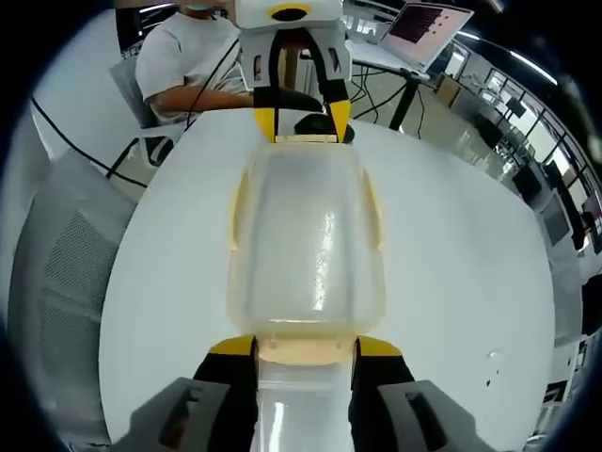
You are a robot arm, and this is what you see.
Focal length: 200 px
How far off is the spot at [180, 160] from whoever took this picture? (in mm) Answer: The spot at [180, 160] appears at a camera distance of 272 mm.
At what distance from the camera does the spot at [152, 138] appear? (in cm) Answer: The camera is separated from the spot at [152, 138] by 54.6 cm.
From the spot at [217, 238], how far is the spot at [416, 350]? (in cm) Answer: From the spot at [217, 238] to the spot at [416, 350] it is 26.8 cm.
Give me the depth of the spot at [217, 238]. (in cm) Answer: In this image, the depth of the spot at [217, 238] is roughly 21.8 cm.
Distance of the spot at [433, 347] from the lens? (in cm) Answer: Looking through the camera, the spot at [433, 347] is about 17.7 cm away.
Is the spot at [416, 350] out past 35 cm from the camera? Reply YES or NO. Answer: NO
